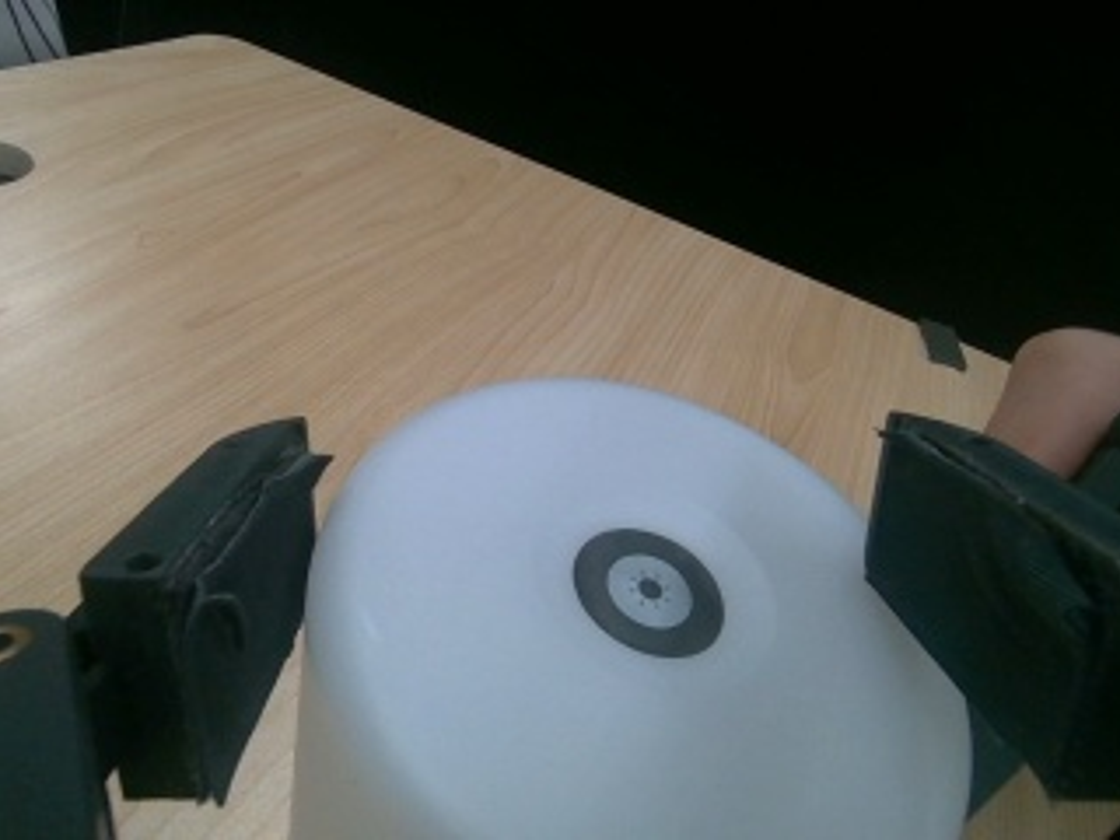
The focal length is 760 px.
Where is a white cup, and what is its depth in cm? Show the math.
Position in the image: (624, 614)
Edges: (309, 608), (883, 608)
Apparent span = 883 − 309 = 574 px
Actual span ≈ 6.7 cm
Distance from the camera = focal length × actual span ÷ apparent span = 760 × 6.7 ÷ 574 = 8.9 cm
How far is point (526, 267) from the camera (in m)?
0.389
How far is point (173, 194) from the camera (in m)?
0.366
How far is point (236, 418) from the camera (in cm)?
26.5
